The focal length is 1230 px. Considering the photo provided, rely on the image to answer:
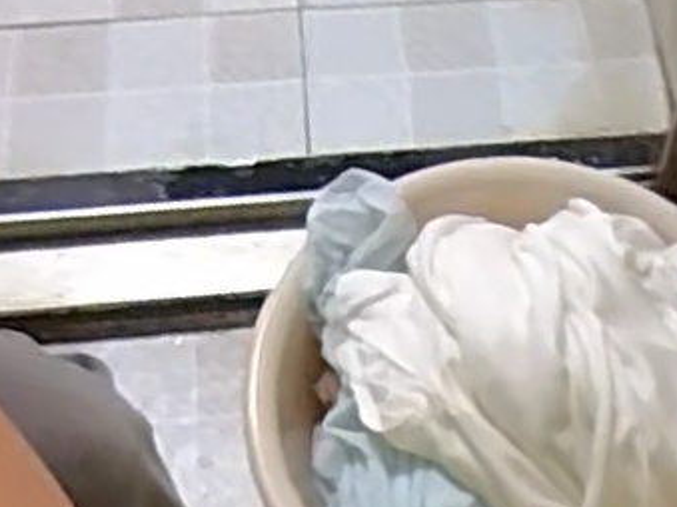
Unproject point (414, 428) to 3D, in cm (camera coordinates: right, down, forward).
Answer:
(4.3, 9.7, 68.4)

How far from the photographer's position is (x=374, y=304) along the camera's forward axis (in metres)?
0.739

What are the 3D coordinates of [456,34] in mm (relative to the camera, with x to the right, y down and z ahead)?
(97, -176, 992)

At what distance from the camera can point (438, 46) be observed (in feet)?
3.227

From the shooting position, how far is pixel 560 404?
0.650 meters

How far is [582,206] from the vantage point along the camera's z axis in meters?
0.781

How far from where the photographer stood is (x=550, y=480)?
0.663m

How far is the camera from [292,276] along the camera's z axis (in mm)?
780

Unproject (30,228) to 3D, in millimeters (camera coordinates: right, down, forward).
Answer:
(-207, -17, 875)

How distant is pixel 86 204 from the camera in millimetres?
890

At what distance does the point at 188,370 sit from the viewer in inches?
33.60

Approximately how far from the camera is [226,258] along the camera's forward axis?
88.3 centimetres
